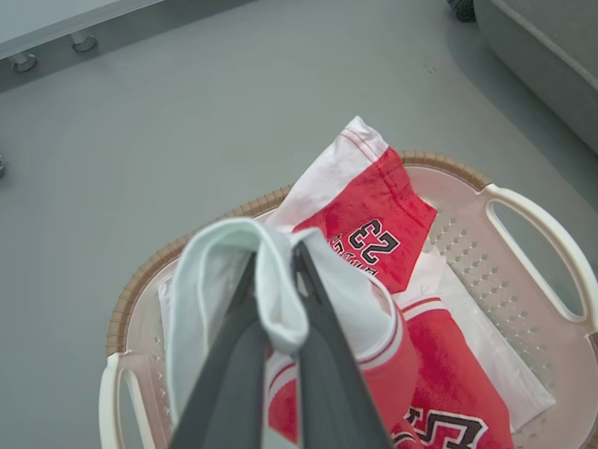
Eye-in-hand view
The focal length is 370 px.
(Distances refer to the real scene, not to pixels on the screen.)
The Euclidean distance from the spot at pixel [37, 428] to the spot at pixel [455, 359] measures 15.3 in.
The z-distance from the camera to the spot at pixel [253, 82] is 20.6 in.
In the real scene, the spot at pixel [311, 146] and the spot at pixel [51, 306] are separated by 14.2 in, point to point.
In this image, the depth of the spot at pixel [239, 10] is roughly 23.2 in.
